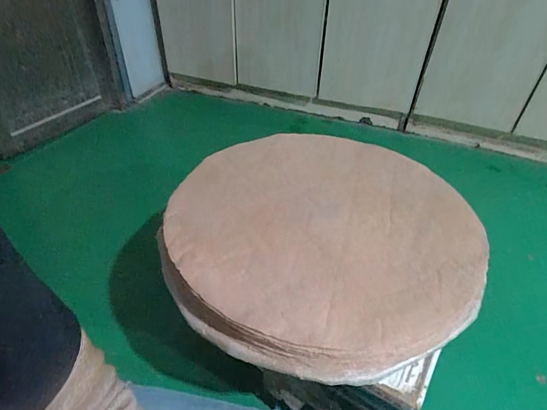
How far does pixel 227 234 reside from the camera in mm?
605

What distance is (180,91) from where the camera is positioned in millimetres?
1468

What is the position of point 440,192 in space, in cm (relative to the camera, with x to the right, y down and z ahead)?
(31.9, -2.3, 70.7)

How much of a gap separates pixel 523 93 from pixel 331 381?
1.232 m

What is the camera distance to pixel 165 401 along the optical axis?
0.407 m

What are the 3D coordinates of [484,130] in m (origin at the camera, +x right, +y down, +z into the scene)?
(0.760, -0.268, 1.345)

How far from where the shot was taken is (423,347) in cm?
50.6

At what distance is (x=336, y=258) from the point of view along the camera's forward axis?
577 mm

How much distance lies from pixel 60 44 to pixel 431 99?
136.5cm

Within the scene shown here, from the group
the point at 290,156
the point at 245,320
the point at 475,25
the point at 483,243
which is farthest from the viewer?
the point at 475,25

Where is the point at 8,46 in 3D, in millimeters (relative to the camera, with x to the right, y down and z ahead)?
(-805, -482, 1038)

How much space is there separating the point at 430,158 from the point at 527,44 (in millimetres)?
455

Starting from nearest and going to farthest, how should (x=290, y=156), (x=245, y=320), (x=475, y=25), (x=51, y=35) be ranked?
(x=245, y=320)
(x=290, y=156)
(x=51, y=35)
(x=475, y=25)

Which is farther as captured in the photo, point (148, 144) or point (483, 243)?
point (148, 144)

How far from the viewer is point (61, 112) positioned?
4.018 feet

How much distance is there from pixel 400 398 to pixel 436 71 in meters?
1.274

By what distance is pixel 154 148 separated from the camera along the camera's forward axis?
4.392ft

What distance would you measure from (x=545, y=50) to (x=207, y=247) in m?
1.249

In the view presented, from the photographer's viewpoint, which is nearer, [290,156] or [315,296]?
[315,296]

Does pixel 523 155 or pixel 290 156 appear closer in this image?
pixel 290 156

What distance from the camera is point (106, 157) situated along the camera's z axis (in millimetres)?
1313

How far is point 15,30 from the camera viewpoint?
103.8 cm

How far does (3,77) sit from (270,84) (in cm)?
99.9
